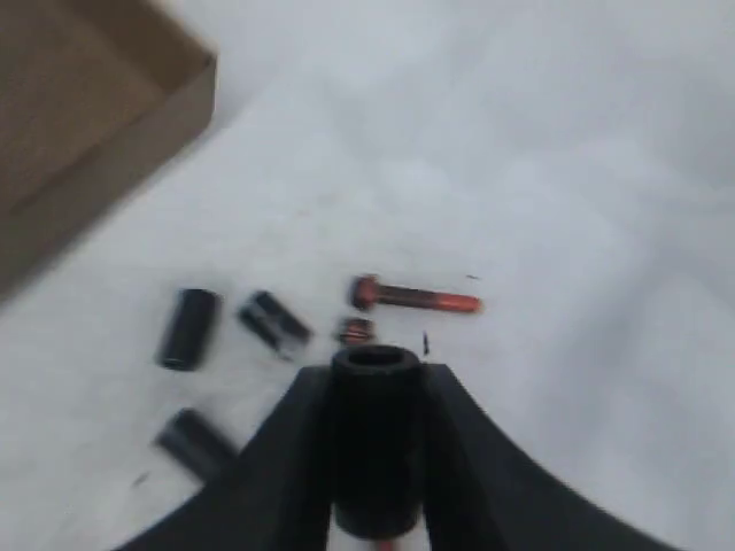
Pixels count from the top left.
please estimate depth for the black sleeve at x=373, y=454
Around 0.105 m

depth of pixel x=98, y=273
Around 0.246 m

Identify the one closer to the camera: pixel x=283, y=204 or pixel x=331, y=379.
Pixel x=331, y=379

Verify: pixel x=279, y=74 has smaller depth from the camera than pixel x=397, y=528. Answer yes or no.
No

